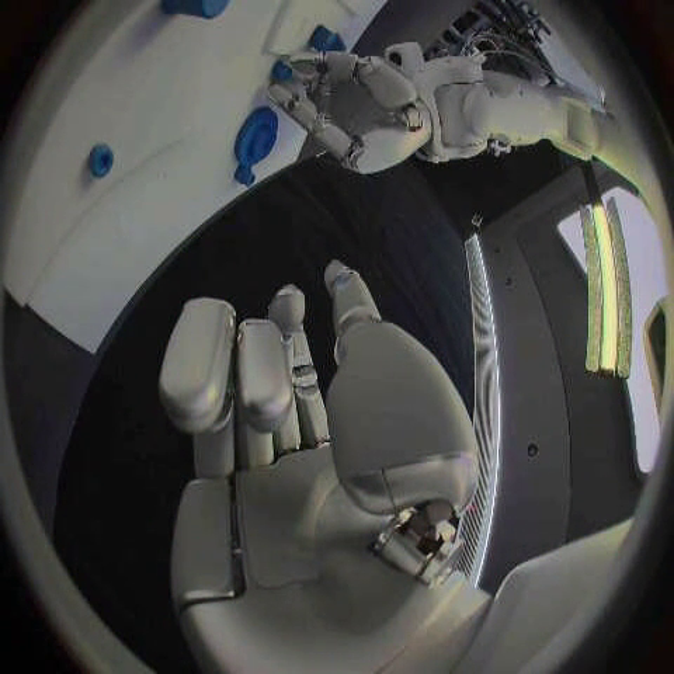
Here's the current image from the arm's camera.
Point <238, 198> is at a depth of 219 mm.
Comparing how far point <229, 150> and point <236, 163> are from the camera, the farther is point <236, 163>.
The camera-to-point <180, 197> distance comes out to 122 mm.
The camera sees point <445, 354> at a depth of 1266 mm.
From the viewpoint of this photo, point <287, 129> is 197 mm away.
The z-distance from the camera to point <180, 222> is 142 mm.
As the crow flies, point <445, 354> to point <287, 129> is 1445 mm.
